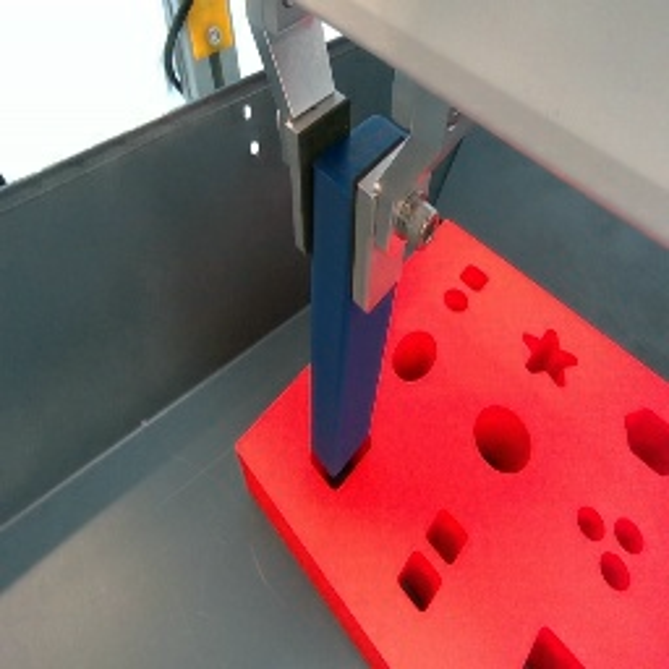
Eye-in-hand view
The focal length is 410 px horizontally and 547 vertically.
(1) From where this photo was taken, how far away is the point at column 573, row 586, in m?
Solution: About 0.214 metres
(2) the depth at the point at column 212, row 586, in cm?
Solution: About 26.1 centimetres
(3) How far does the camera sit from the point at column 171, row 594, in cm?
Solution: About 25.9 centimetres
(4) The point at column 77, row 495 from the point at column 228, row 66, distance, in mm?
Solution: About 264 millimetres
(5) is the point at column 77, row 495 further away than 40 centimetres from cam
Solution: Nope
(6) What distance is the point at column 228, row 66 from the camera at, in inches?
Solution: About 12.4 inches
